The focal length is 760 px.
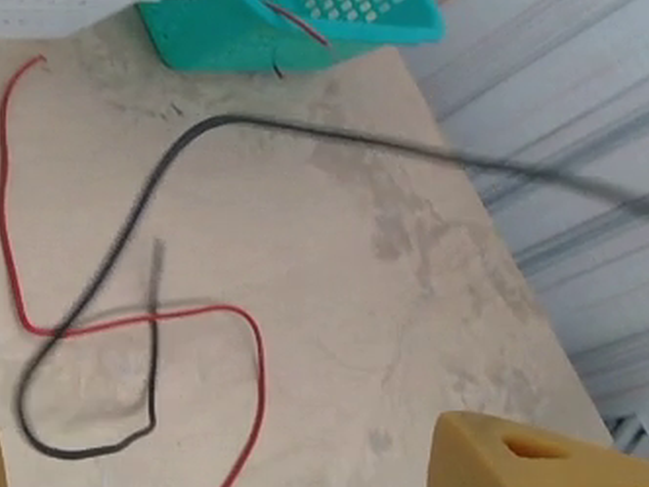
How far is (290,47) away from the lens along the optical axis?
0.533 meters

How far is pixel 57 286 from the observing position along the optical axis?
379 mm

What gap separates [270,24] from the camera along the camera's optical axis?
43.6cm

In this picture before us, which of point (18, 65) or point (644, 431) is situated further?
point (644, 431)

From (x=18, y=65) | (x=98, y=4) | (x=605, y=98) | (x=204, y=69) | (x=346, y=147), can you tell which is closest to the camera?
(x=98, y=4)

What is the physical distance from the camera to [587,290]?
0.827 metres

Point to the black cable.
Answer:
(174, 147)

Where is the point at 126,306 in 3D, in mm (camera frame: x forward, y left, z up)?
(408, 108, -34)

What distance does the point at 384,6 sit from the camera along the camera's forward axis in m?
0.645

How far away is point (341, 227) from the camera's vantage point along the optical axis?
0.592 m

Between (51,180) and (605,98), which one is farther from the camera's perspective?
(605,98)

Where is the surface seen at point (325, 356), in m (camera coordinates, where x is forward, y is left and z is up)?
(0.514, 0.001, -0.073)

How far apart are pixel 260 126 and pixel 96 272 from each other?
213 mm

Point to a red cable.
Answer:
(2, 223)

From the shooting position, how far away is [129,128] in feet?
1.528

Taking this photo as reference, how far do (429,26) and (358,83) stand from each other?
105 millimetres

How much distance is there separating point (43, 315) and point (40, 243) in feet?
0.130

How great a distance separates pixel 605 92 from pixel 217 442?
55.3 cm

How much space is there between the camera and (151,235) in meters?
0.442
